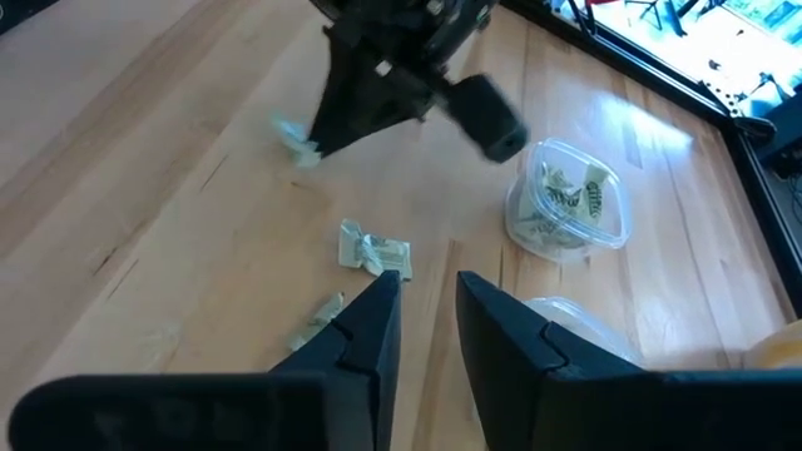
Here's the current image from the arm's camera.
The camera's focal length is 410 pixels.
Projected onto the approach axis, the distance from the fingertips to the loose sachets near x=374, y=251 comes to 5.8 in.
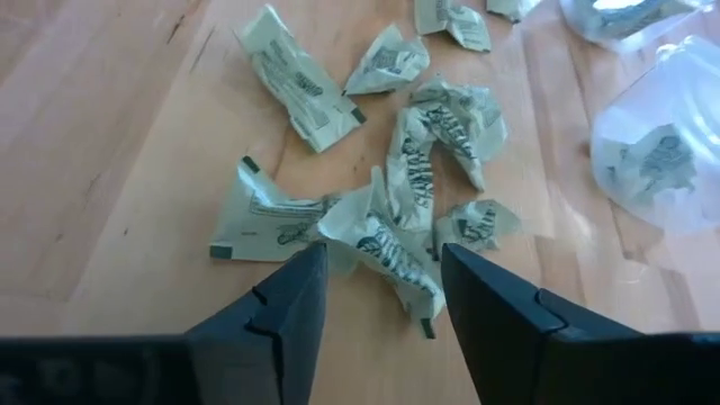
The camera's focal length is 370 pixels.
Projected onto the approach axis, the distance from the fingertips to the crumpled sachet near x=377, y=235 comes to 0.5 in.
